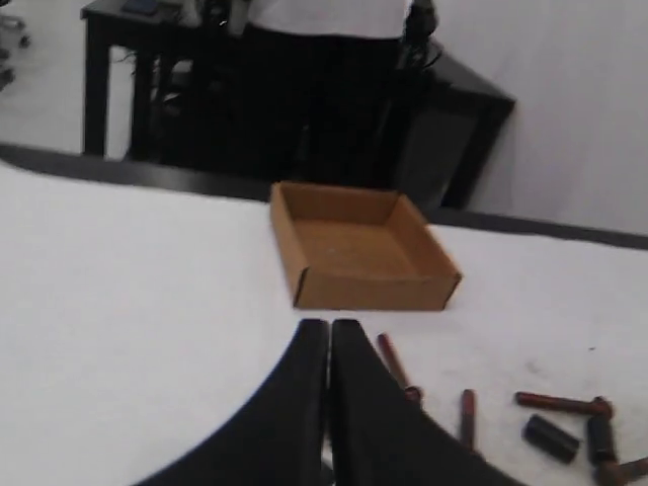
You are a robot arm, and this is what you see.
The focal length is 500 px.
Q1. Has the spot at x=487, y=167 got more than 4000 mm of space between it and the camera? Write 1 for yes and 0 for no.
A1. 0

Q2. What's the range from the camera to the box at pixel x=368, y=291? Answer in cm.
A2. The camera is 42.8 cm from the box at pixel x=368, y=291.

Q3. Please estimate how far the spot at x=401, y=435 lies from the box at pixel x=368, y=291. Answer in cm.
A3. 35.9 cm

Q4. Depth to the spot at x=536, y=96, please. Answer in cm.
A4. 133.7 cm from the camera.

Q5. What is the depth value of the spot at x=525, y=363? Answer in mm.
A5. It's roughly 428 mm from the lens.

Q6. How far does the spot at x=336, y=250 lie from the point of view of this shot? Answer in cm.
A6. It's 51.4 cm away.

